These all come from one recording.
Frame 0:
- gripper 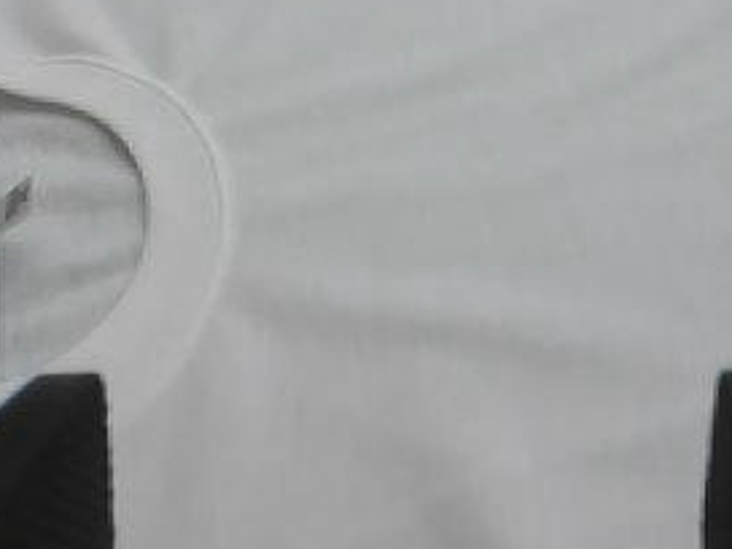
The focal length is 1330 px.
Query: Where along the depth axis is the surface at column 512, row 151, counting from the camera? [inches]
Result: 12.9 inches
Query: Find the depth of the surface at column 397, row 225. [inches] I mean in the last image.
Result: 12.5 inches
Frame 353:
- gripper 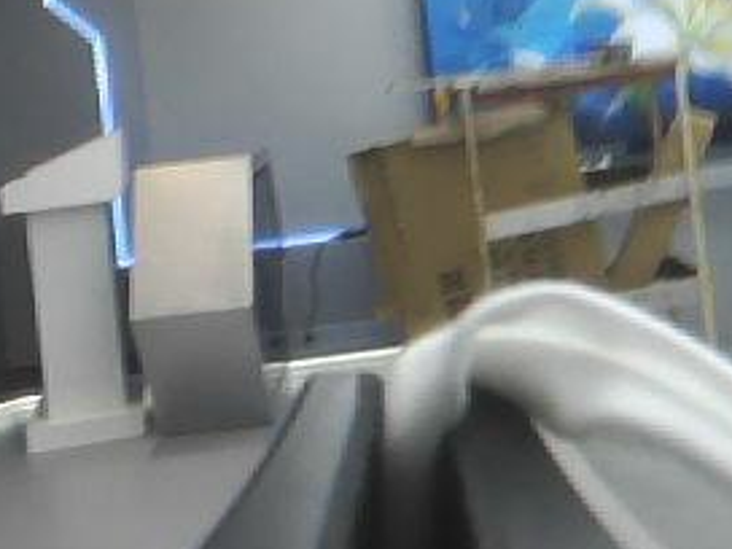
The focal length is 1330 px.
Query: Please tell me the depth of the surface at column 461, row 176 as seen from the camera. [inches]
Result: 168.6 inches
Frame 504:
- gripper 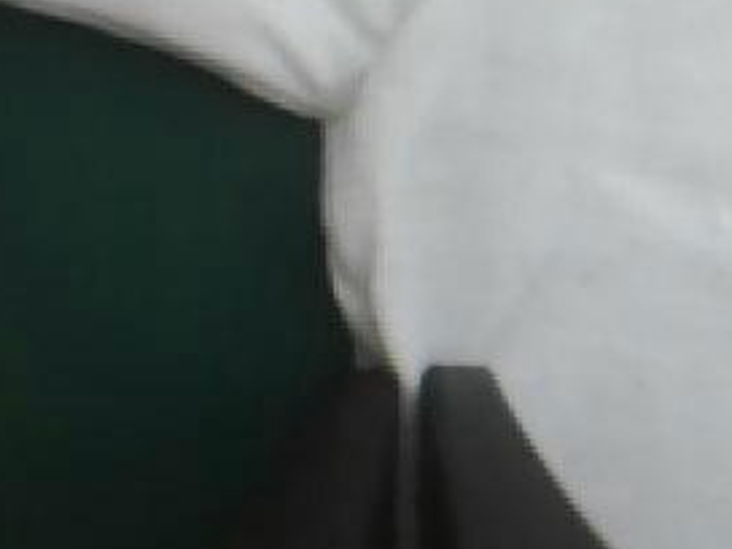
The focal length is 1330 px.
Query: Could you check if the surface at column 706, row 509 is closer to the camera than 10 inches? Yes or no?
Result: yes
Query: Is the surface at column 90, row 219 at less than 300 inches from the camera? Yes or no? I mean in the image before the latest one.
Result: yes
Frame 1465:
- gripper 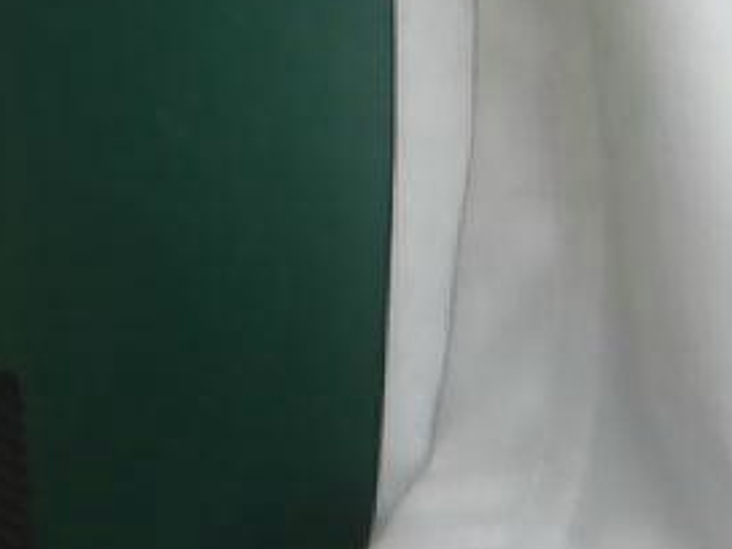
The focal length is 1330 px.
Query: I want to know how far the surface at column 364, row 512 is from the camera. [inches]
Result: 8.3 inches
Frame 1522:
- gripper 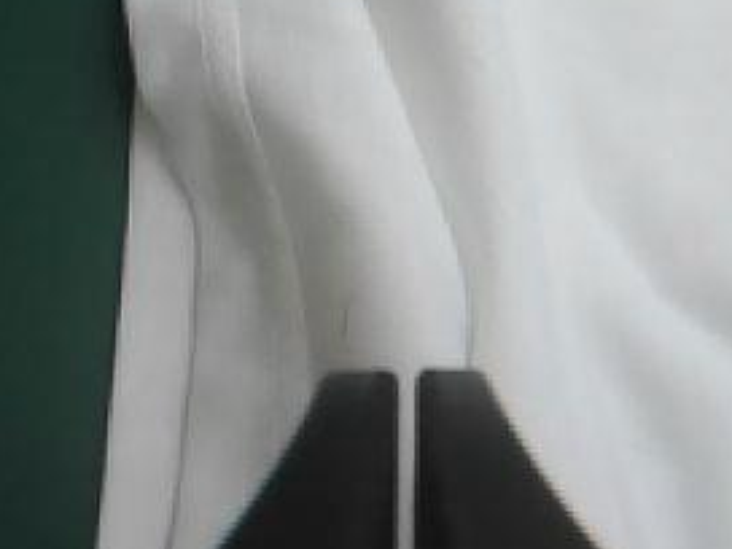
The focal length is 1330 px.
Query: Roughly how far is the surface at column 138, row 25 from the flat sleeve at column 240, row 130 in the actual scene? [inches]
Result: 1.1 inches
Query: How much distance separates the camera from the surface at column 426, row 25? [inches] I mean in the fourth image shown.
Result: 8.1 inches
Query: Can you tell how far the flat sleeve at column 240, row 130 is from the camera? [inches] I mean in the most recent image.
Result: 9.4 inches
